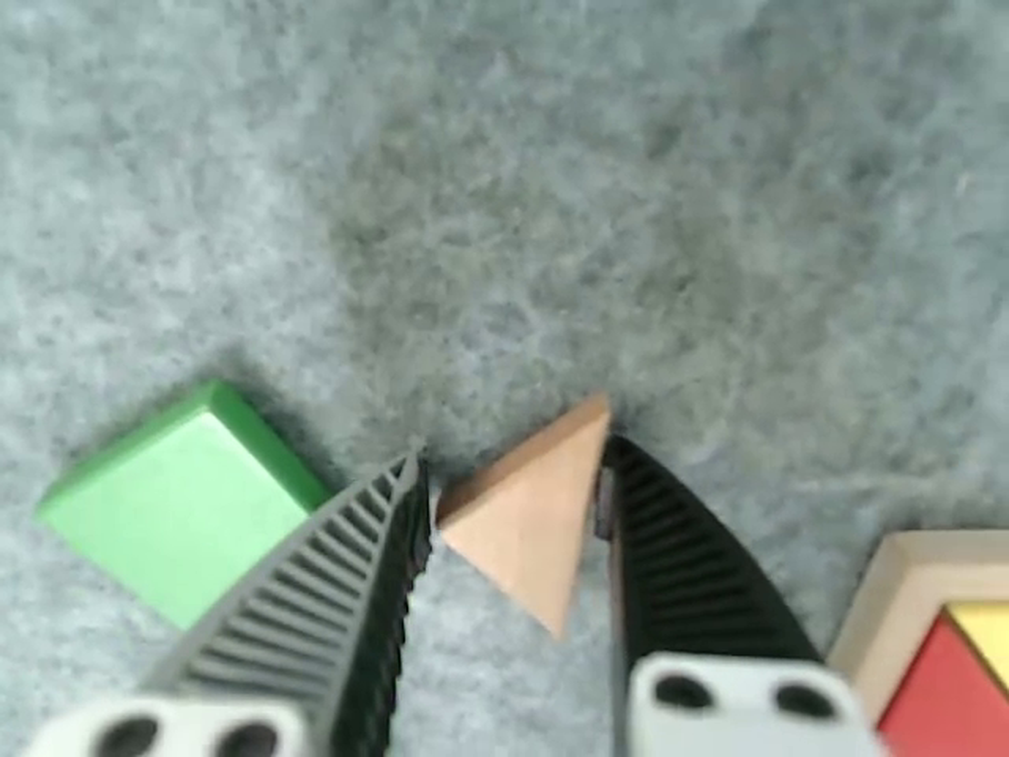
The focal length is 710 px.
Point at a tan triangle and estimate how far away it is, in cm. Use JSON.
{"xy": [516, 516], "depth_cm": 11.4}
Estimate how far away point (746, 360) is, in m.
0.11
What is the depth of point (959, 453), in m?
0.12
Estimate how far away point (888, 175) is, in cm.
9.7
